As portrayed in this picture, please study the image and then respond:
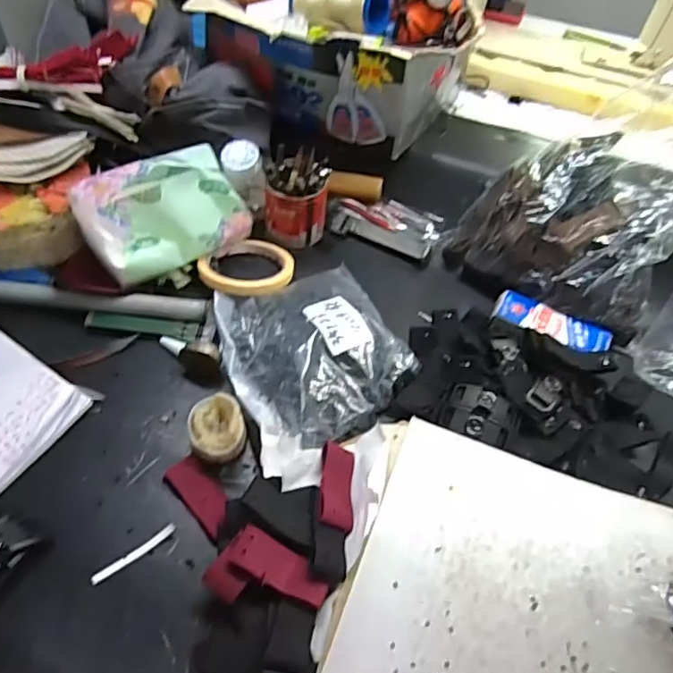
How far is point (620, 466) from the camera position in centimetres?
44.1

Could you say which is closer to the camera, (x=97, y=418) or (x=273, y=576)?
(x=273, y=576)

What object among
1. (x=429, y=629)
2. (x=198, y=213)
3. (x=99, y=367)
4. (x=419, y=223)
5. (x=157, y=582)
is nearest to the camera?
(x=429, y=629)

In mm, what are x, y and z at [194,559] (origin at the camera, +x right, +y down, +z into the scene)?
(-99, 155, 380)

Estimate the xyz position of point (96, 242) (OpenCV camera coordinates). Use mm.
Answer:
(-217, -85, 485)

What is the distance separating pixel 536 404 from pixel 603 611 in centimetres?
15.6

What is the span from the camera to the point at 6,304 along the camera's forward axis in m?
0.48

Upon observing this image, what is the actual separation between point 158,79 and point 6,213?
19.8cm

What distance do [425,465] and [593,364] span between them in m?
0.20

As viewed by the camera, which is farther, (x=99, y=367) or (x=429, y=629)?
(x=99, y=367)

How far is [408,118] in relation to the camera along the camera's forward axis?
55.2 cm

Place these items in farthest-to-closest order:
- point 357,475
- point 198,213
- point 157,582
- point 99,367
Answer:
point 198,213 > point 99,367 > point 357,475 > point 157,582

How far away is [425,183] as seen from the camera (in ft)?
1.97

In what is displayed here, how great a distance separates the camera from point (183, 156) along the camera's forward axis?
519 millimetres

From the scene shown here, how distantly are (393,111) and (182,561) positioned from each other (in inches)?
17.64

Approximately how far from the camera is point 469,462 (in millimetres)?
396

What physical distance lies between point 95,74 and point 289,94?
203 mm

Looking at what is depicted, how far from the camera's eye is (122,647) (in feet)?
1.12

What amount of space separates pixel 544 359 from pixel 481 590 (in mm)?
209

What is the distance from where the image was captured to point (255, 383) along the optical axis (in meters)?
0.45

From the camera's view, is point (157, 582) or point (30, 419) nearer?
point (157, 582)

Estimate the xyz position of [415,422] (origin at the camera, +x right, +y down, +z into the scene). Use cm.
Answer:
(5.9, 6.4, 41.2)

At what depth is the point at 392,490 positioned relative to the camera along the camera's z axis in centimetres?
37.7
